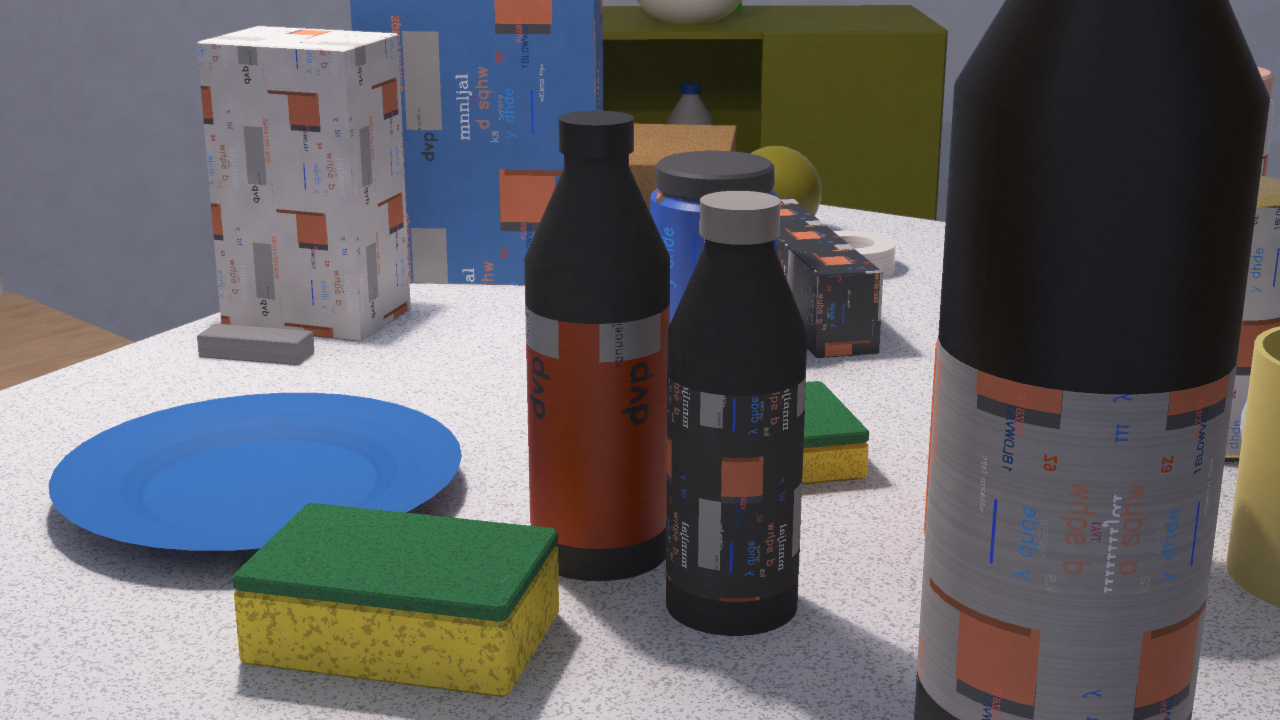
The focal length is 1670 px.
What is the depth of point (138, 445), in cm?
80.8
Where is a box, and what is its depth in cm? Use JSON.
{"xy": [829, 285], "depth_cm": 94.9}
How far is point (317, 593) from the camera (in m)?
0.611
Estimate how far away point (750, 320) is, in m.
0.614
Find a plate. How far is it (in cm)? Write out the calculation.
Pixel: (250, 468)
Edge pixels: (49, 495), (459, 447)
Size in the image = √((459 - 49)² + (495 - 447)²) = 413 px
Actual size ≈ 18.6 cm
Depth = focal length × actual size / size in the image = 1670 × 18.6 / 413 = 75.2 cm
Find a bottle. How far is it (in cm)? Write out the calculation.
Pixel: (598, 359)
Edge pixels: (597, 111), (597, 580)
Size in the image = 580 - 111 = 469 px
Actual size ≈ 19.4 cm
Depth = focal length × actual size / size in the image = 1670 × 19.4 / 469 = 69.1 cm
